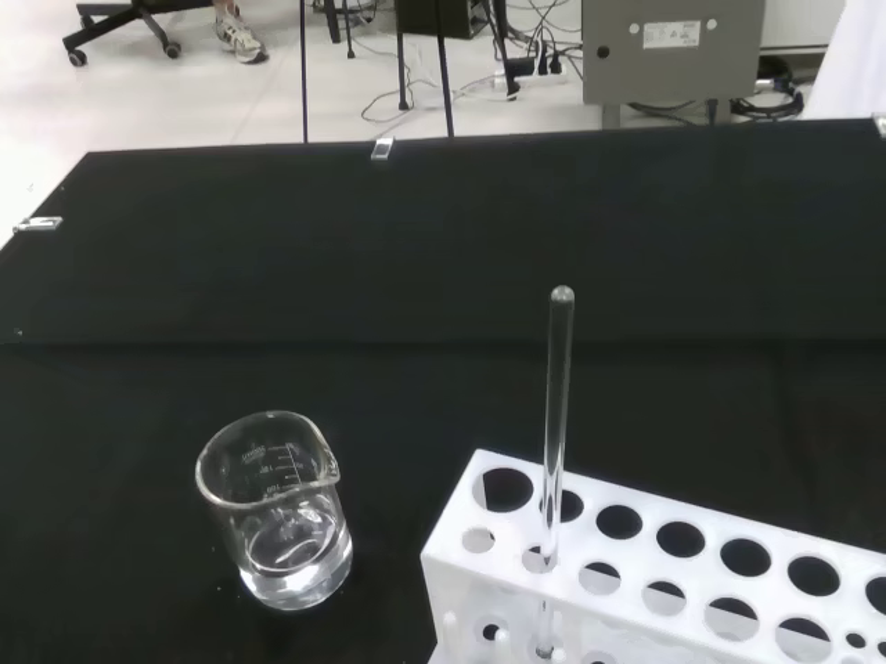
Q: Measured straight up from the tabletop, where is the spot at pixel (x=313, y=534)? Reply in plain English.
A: Relative to the tabletop, the height of the spot at pixel (x=313, y=534) is 48 millimeters.
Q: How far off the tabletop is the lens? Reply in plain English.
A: The camera is 422 millimeters above the tabletop.
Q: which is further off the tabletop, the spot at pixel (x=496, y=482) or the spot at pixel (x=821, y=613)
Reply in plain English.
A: Of the spot at pixel (x=496, y=482) and the spot at pixel (x=821, y=613), the spot at pixel (x=821, y=613) is higher.
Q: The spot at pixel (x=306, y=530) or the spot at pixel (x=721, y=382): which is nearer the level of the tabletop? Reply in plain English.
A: The one that's lower is the spot at pixel (x=721, y=382).
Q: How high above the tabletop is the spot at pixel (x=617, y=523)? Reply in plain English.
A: Relative to the tabletop, the height of the spot at pixel (x=617, y=523) is 70 millimeters.
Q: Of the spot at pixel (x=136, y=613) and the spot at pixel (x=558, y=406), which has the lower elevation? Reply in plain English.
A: Of the spot at pixel (x=136, y=613) and the spot at pixel (x=558, y=406), the spot at pixel (x=136, y=613) is lower.
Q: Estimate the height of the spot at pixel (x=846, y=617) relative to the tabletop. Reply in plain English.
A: Measured up from the tabletop, the spot at pixel (x=846, y=617) is at 87 millimeters.
